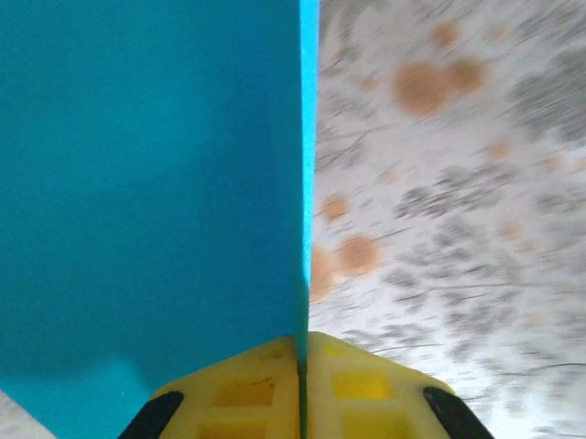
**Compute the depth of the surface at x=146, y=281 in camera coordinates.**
107 mm

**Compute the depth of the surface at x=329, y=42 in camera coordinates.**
282 mm

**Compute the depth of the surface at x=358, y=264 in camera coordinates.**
257 mm

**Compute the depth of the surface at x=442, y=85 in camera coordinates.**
285 mm

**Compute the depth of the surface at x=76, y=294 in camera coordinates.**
110 mm

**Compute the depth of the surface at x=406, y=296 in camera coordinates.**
256 mm

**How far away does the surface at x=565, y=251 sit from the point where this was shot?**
271 mm

